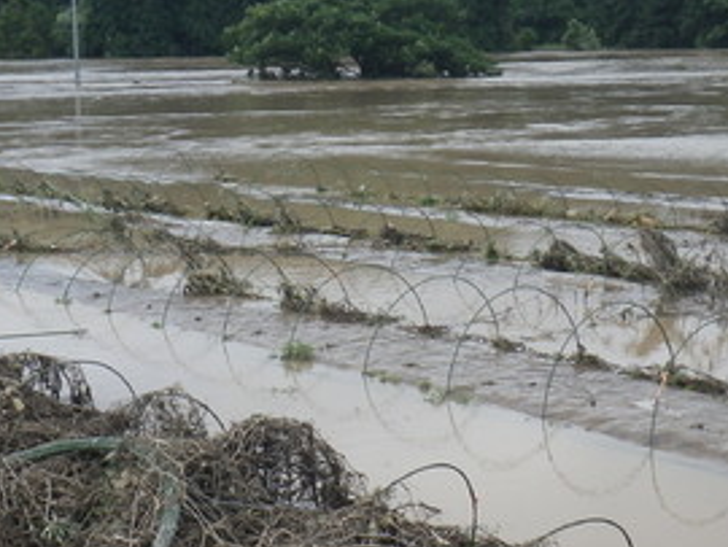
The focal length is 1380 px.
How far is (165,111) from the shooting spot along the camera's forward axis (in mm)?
33804

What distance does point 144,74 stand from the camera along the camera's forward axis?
53.7m

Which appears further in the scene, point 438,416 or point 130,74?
point 130,74

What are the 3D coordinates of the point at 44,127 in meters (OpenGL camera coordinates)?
(-6.84, 3.12, -29.30)

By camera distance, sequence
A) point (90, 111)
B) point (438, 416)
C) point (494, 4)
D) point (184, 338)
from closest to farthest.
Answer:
1. point (438, 416)
2. point (184, 338)
3. point (90, 111)
4. point (494, 4)

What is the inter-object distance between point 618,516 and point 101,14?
210 feet

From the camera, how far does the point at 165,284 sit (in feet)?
39.0

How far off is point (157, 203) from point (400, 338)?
7547 millimetres

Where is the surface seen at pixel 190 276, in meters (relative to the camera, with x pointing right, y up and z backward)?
(-1.45, -0.02, -11.43)

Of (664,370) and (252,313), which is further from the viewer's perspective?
(252,313)

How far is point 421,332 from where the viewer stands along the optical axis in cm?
980

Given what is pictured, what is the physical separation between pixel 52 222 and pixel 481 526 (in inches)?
404

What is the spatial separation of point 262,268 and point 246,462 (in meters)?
6.60

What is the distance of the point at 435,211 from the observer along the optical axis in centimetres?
1594

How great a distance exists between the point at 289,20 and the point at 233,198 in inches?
1188

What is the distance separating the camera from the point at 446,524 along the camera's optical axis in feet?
19.9

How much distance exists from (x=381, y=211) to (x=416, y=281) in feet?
13.0

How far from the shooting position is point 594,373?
8723 mm

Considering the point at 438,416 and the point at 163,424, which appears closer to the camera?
the point at 163,424

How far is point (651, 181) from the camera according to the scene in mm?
18599

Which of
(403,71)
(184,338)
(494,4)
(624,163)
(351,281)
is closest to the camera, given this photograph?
(184,338)

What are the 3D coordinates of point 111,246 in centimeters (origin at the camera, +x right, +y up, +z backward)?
(-247, 26, -1340)

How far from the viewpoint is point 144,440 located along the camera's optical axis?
19.2ft
